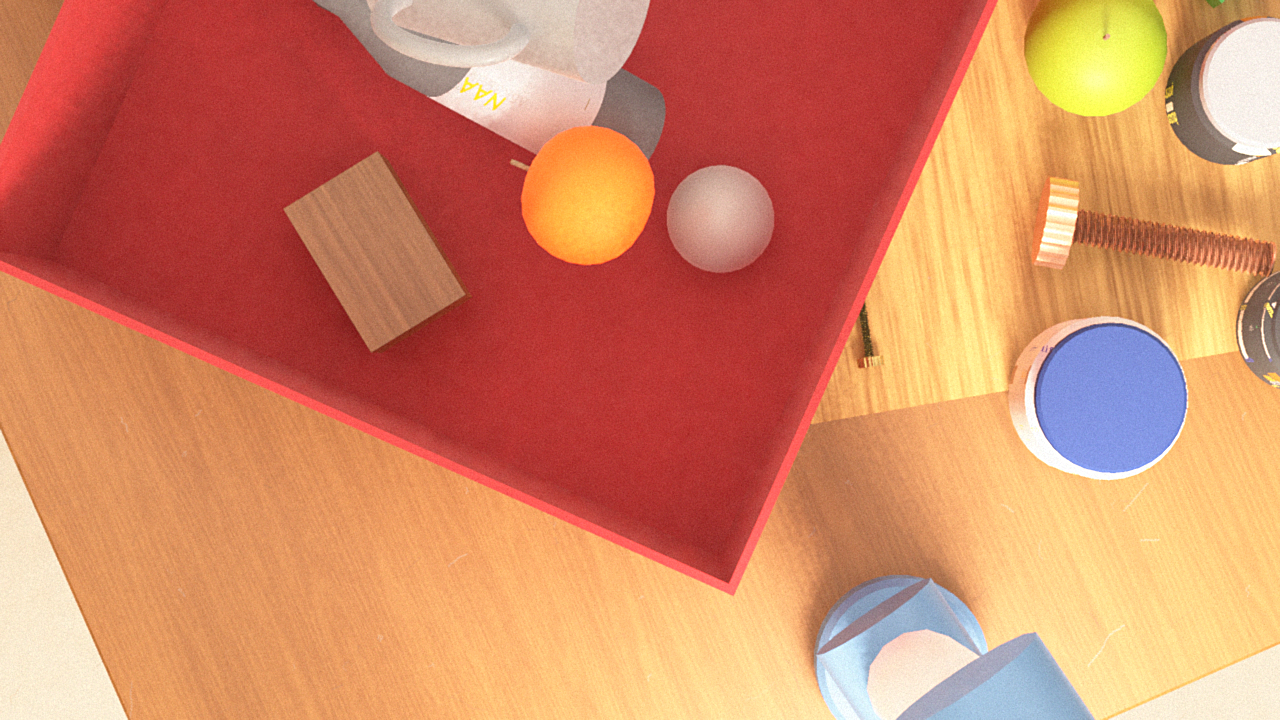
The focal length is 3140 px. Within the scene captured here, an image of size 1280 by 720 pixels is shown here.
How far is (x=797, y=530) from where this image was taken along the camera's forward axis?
1.692 meters

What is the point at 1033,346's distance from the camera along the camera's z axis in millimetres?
1655

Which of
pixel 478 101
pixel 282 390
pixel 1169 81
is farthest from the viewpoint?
pixel 1169 81

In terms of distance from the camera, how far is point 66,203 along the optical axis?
165.9 cm

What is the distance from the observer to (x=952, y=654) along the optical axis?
1410 mm

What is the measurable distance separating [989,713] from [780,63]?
591 mm

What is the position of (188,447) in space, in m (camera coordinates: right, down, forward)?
(-0.243, 0.047, 1.692)

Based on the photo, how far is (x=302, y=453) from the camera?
1.692 m

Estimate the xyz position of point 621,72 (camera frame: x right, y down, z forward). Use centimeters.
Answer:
(-0.9, -14.7, 161.2)

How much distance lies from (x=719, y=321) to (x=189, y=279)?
11.26 inches

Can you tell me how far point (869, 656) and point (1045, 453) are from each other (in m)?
0.152

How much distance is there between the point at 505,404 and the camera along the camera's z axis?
1689mm

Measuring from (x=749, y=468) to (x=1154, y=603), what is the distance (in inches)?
9.06

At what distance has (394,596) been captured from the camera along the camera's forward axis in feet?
5.552

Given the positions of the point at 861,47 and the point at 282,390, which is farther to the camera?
the point at 861,47

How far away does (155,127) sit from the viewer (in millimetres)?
1690
